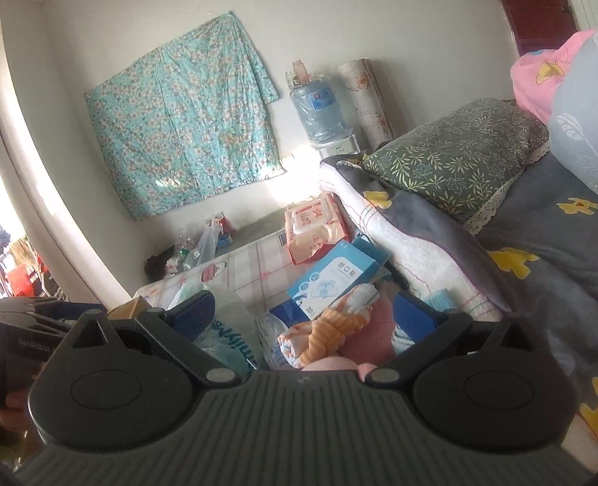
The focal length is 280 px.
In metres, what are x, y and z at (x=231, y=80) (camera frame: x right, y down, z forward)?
(-0.469, -0.961, 1.623)

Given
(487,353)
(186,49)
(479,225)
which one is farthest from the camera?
(186,49)

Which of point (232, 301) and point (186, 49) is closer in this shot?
point (232, 301)

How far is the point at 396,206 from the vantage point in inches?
15.80

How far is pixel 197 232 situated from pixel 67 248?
100.9 cm

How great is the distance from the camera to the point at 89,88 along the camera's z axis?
4.709 feet

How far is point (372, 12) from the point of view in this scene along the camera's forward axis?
149.2 cm

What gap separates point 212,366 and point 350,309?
263 mm

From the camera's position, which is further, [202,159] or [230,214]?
[230,214]

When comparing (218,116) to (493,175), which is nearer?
(493,175)

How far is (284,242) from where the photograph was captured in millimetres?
636

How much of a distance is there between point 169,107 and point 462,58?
224.4 cm

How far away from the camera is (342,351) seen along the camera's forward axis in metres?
0.284

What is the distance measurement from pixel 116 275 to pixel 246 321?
159.0 centimetres

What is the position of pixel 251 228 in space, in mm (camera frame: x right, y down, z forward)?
(-371, 9, 2008)

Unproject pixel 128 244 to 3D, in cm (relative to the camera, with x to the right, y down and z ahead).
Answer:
(-125.9, 12.5, 173.4)

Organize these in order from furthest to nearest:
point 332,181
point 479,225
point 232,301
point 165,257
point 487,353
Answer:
point 165,257
point 332,181
point 232,301
point 479,225
point 487,353

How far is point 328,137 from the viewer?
5.421 feet

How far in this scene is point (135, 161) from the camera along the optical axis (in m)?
1.716

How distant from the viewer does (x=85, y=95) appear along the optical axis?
1446 mm

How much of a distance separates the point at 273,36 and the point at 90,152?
5.088 feet

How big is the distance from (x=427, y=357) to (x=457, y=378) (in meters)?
0.012

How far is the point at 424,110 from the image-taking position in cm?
184.0
